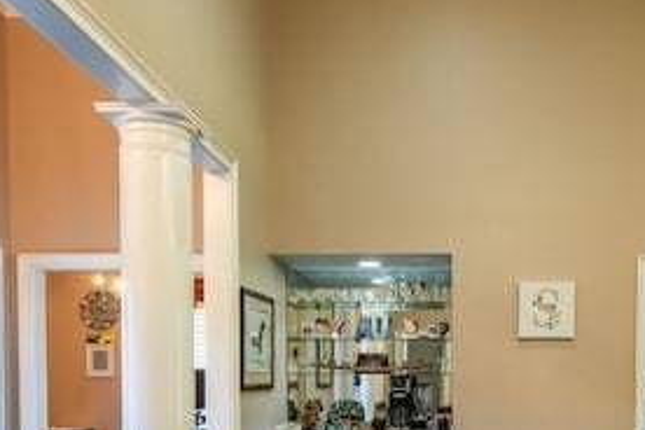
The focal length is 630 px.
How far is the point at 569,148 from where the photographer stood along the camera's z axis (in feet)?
13.5

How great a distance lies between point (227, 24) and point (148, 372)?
1.97 metres

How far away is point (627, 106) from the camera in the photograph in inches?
161

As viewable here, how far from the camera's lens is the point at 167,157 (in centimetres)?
291

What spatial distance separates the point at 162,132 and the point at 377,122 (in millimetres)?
1807

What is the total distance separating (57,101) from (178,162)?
202 cm

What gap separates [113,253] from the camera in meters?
4.33

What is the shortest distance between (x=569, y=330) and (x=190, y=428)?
2.44 meters

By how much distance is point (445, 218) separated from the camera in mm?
4195

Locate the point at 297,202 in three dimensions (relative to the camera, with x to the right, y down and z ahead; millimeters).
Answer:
(-132, -58, 4387)

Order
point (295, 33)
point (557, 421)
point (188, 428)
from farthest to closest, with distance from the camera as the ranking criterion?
point (295, 33) > point (557, 421) > point (188, 428)

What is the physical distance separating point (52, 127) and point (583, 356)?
12.3ft

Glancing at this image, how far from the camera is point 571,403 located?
3812 millimetres

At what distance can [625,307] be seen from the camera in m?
3.86

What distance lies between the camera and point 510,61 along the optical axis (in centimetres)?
427

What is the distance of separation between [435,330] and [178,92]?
2572 mm

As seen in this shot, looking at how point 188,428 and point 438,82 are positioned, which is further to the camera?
point 438,82

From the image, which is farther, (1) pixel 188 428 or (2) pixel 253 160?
(2) pixel 253 160

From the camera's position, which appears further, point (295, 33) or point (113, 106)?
point (295, 33)

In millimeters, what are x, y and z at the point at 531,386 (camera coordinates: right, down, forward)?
(1380, 1126, 3886)

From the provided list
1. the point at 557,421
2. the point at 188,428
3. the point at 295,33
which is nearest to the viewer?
the point at 188,428

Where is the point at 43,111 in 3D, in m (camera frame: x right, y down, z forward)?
(-1.74, -0.61, 4.62)

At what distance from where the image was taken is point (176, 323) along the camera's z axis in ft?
9.29
